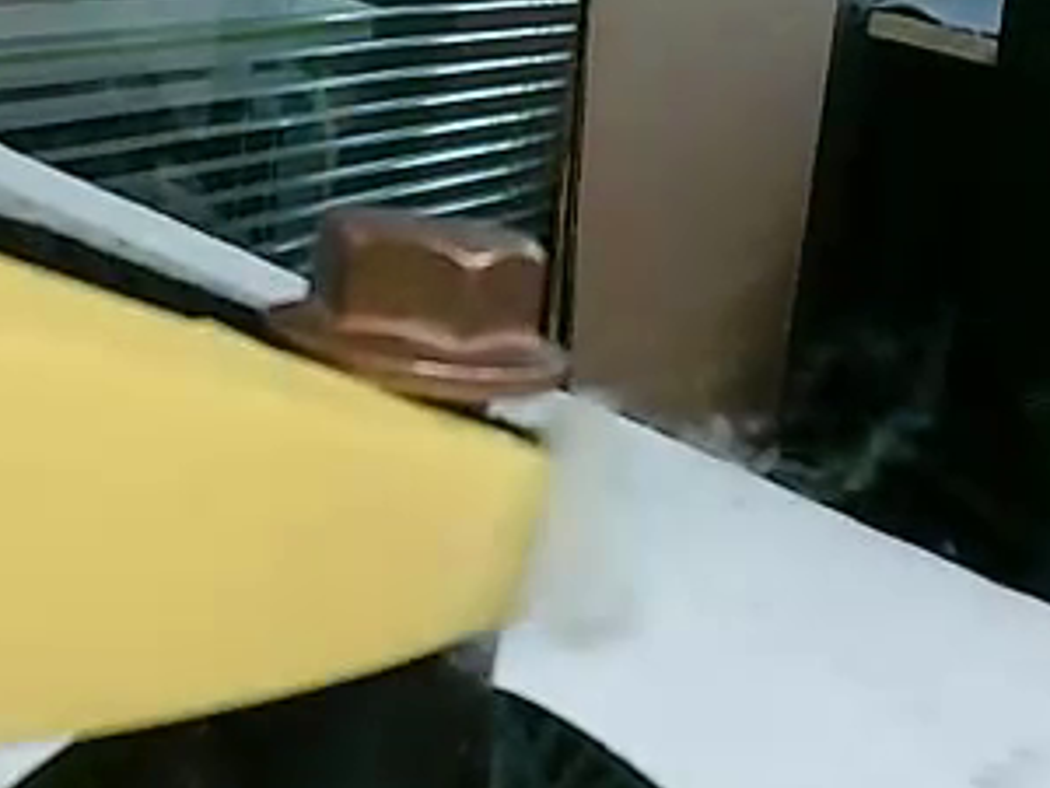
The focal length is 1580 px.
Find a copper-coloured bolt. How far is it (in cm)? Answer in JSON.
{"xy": [425, 306], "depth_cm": 10.7}
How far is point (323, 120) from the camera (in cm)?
94.2
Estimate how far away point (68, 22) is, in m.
0.79
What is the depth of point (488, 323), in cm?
10.8
